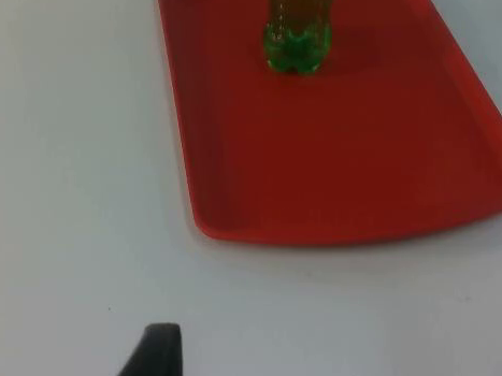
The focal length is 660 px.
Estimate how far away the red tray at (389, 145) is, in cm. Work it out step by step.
Actual size ≈ 25.6 cm
Opposite edges: (177, 112), (469, 65)
Size in pixels = √((469 - 177)² + (112 - 65)²) = 296 px
Depth = focal length × actual size / size in pixels = 660 × 25.6 / 296 = 57.1 cm
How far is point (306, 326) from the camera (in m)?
0.43
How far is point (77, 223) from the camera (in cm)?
49.0
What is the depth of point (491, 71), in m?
0.59
